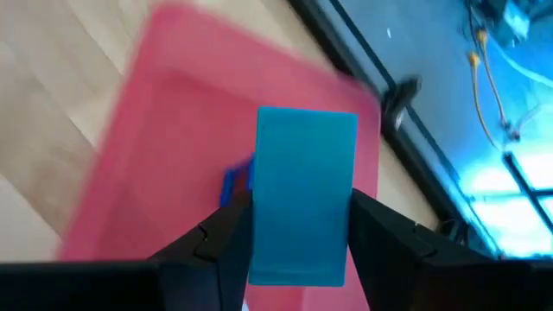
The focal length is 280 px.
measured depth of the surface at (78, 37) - 205 mm.
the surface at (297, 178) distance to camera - 90 mm.
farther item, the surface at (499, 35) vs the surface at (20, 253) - The surface at (499, 35).
